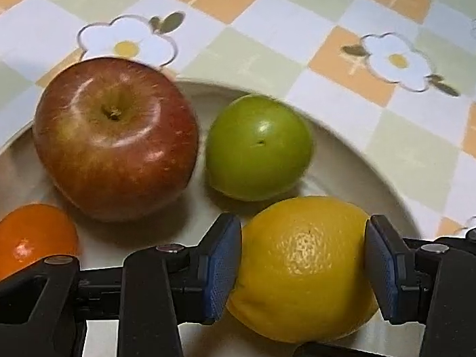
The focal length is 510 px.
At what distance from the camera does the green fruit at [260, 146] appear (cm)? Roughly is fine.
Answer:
21 cm
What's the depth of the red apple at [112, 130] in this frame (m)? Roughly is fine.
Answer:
0.17 m
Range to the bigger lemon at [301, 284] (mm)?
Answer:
149 mm
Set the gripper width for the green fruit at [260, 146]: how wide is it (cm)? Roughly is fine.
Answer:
4 cm
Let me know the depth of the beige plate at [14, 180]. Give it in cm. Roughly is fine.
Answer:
18 cm
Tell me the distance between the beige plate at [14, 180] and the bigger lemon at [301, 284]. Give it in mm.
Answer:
123 mm
